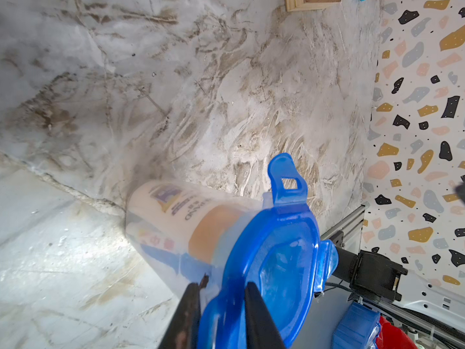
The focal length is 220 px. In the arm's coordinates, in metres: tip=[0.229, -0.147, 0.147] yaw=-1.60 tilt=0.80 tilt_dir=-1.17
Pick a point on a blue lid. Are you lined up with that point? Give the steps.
Blue lid: pixel (279, 256)
Spot straight below the gripper: (225, 293)
Error right in the image ≈ 0.037 m
Error up in the image ≈ 0.003 m
Image right, in the arm's axes = (cos(yaw), sin(yaw)) = (cos(-1.60), sin(-1.60)) = (-0.029, -1.000)
Image up, in the arm's axes = (-sin(yaw), cos(yaw)) = (1.000, -0.029)
Move = error right × image right + error up × image up = 0.037 × (-0.029, -1.000) + 0.003 × (1.000, -0.029) = (0.002, -0.037) m
Target = tip + move = (0.229, -0.147) + (0.002, -0.037) = (0.231, -0.184) m
Length of the move = √(0.002² + (-0.037)²) = 0.037 m
Lined up (within 0.02 m)? 0.037 ≥ 0.02, so no
